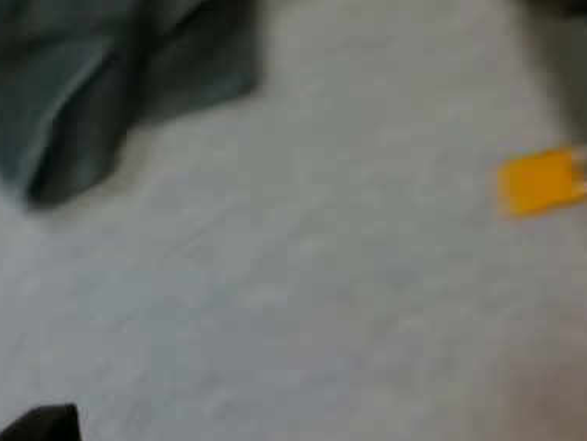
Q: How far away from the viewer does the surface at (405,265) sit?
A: approximately 43.6 centimeters
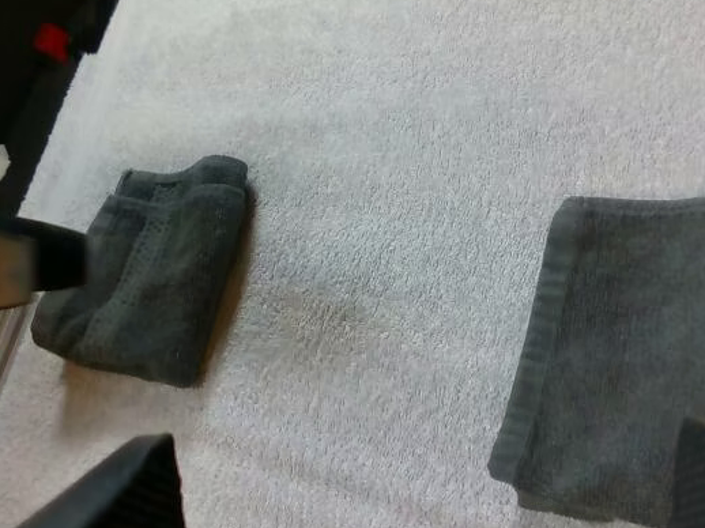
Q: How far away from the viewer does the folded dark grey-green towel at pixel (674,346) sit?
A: approximately 39.3 centimeters
